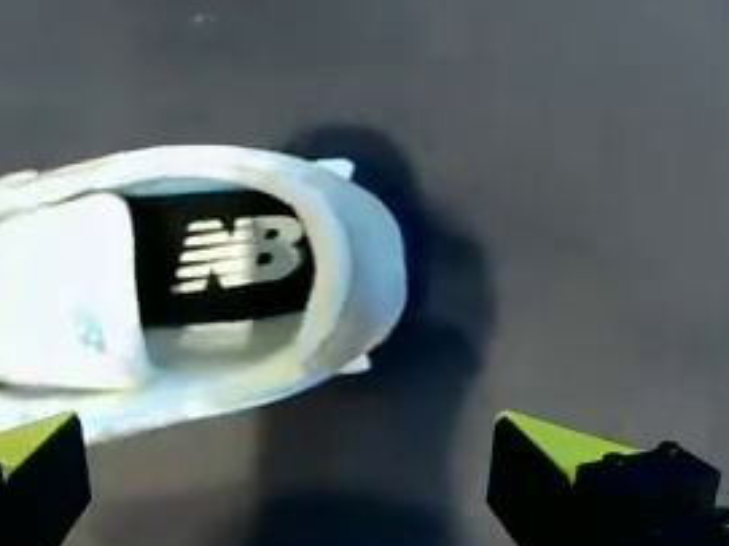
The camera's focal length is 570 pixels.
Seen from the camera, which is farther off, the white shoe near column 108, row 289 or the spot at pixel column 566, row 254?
The spot at pixel column 566, row 254
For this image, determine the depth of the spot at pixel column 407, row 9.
25.9 centimetres
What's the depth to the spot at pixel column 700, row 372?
27.2 centimetres
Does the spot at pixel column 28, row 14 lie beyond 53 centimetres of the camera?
No
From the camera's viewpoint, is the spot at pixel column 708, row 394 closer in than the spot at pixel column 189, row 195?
No
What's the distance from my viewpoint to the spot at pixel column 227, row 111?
25.3 centimetres
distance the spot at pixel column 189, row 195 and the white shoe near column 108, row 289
5.3 centimetres
